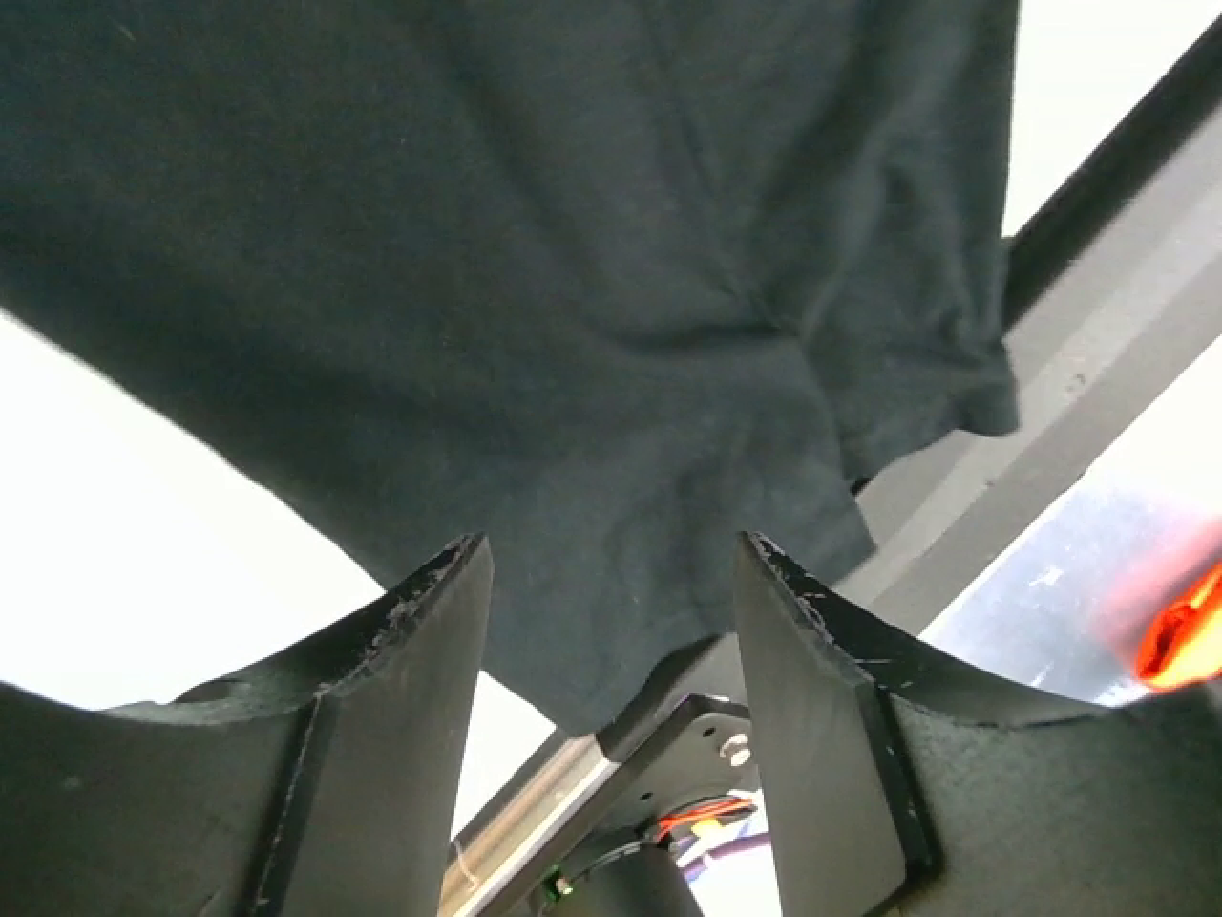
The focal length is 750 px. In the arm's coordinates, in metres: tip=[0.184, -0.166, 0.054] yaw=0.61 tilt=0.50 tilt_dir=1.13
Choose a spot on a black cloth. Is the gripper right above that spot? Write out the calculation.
Black cloth: pixel (575, 287)
Where the gripper would land: (527, 434)
Error right in the picture ≈ 0.014 m
Error up in the picture ≈ 0.035 m
Picture right, in the arm's axes = (cos(yaw), sin(yaw)) = (cos(0.61), sin(0.61)) = (0.820, 0.573)
Picture up, in the arm's axes = (-sin(yaw), cos(yaw)) = (-0.573, 0.820)
Move = error right * picture right + error up * picture up = 0.014 * (0.820, 0.573) + 0.035 * (-0.573, 0.820) = (-0.009, 0.037) m
Target = tip + move = (0.184, -0.166) + (-0.009, 0.037) = (0.175, -0.129) m
Length of the move = sqrt((-0.009)^2 + 0.037^2) = 0.038 m
Lined up (within 0.02 m)? 0.038 >= 0.02, so no
